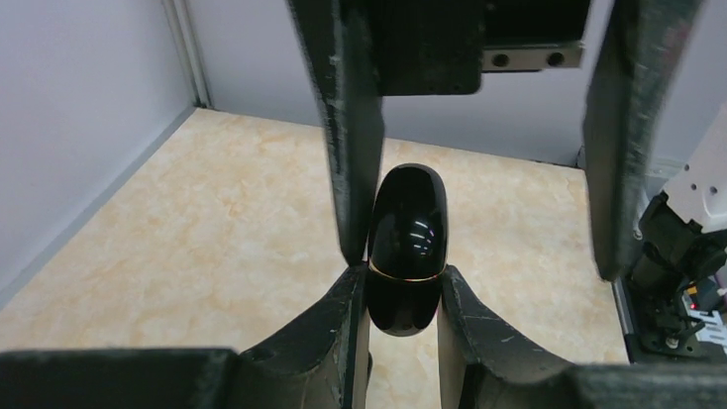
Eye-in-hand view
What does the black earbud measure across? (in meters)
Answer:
0.022 m.
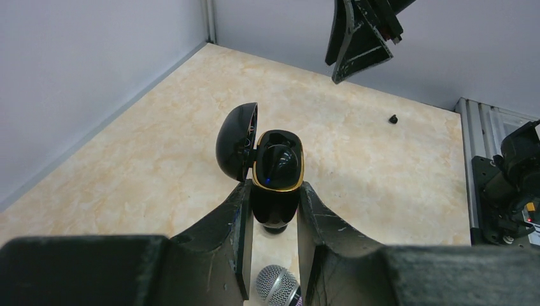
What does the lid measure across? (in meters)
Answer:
0.016 m.
